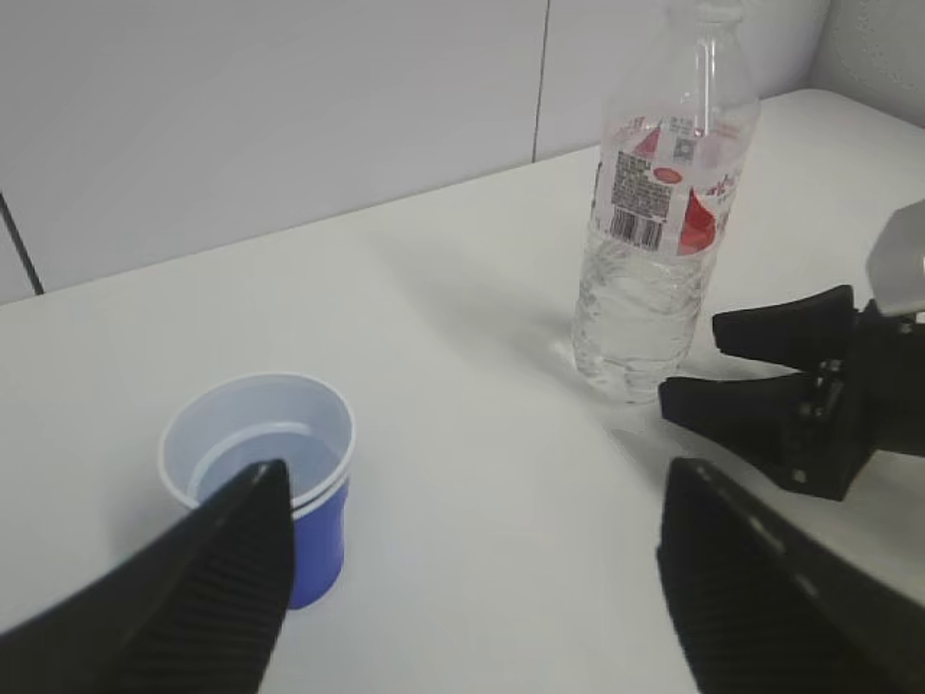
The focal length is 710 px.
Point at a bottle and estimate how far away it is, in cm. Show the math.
Pixel: (680, 126)
Edges: (597, 176), (729, 215)
Size in pixels = sqrt((729 - 597)^2 + (215 - 176)^2) = 138 px
True size ≈ 6.5 cm
Depth = focal length * true size / size in pixels = 710 * 6.5 / 138 = 33.4 cm
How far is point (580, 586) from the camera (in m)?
0.322
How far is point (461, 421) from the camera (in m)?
0.395
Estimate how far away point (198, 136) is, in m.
0.463
